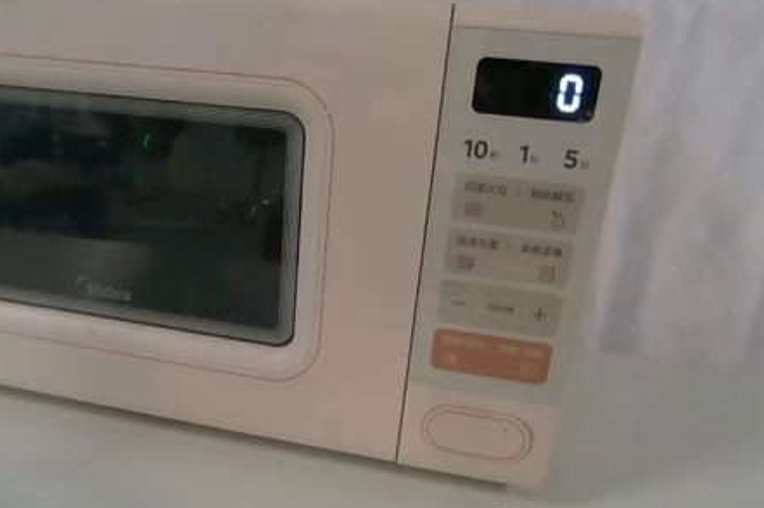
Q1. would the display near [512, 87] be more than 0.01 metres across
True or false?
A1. true

